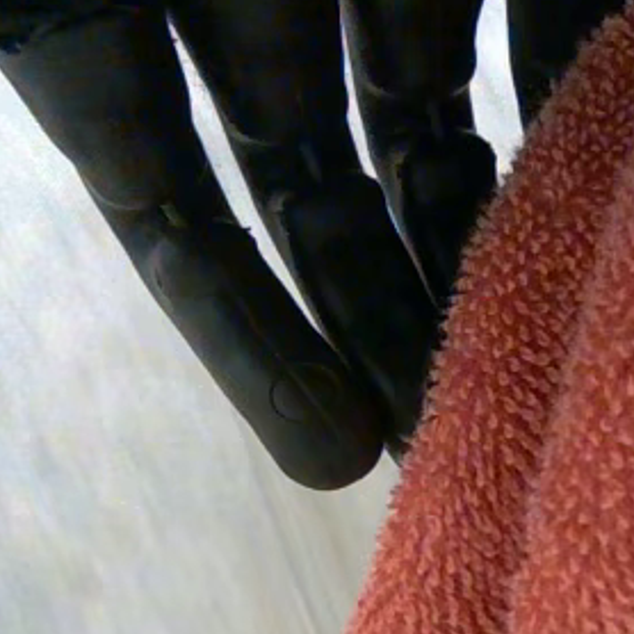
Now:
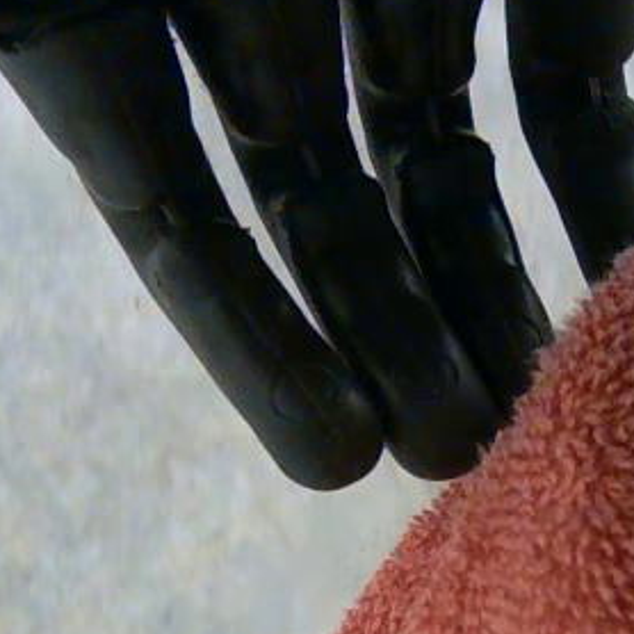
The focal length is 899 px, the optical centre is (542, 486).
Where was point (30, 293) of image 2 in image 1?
out of view
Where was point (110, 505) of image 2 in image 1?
out of view
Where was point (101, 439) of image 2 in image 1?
out of view
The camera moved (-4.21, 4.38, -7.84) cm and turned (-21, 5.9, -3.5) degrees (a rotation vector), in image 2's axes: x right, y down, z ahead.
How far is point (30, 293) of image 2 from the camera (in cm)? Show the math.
Same point in image 1: out of view, so can't triangulate
Estimated depth: about 60.1 cm
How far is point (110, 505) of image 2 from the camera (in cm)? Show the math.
Same point in image 1: out of view, so can't triangulate
Estimated depth: about 64.0 cm
